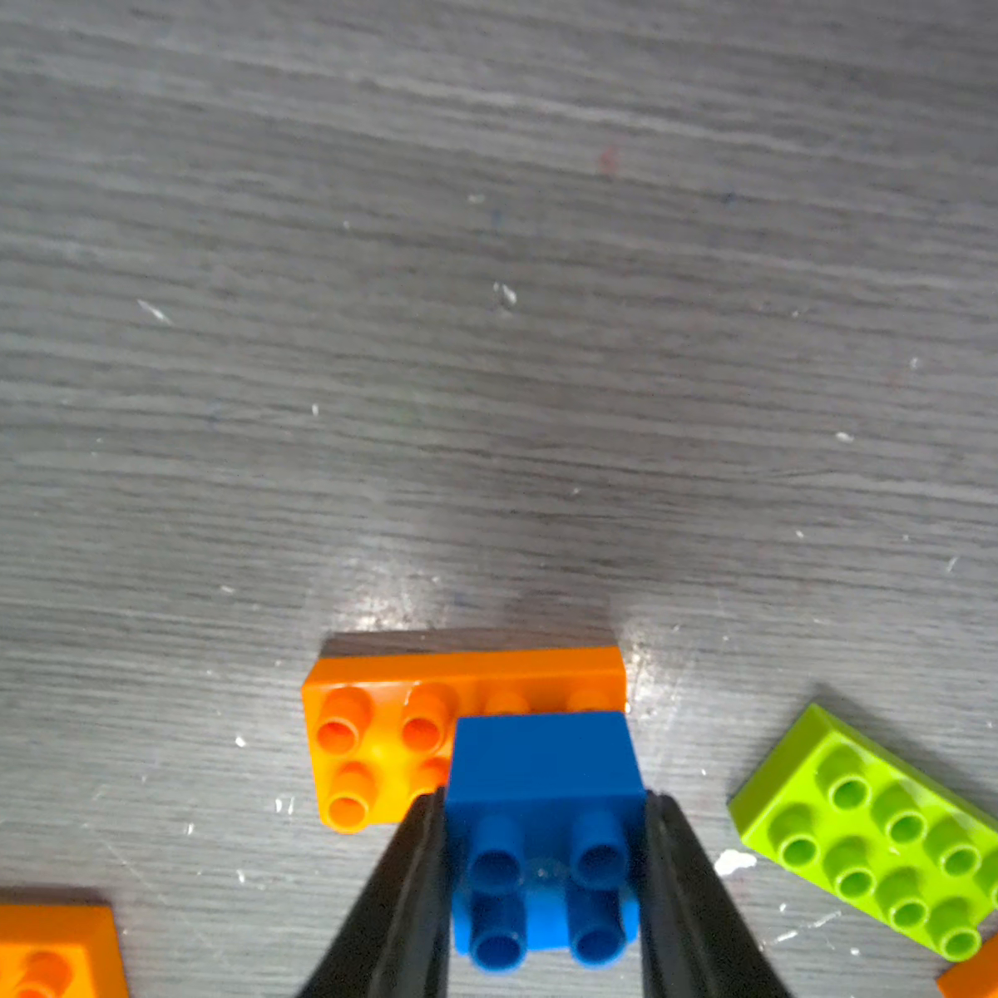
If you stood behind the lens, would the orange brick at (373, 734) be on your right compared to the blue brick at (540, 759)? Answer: no
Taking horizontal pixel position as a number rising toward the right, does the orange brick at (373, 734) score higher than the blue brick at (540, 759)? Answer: no
